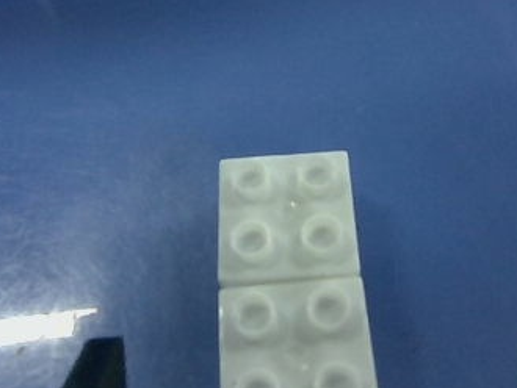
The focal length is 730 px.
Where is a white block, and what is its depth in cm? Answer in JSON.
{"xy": [298, 374], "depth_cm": 14.8}
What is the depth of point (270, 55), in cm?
22.6
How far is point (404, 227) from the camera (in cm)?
18.7
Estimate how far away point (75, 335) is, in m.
0.178
